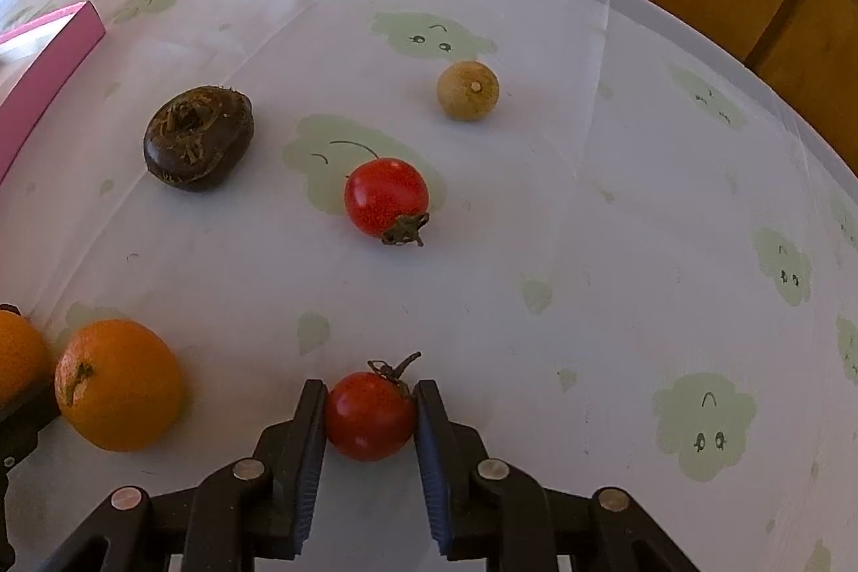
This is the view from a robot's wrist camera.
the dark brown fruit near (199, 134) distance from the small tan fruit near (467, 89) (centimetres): 10.5
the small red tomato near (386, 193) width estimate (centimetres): 2.8
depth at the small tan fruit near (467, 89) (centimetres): 14.6
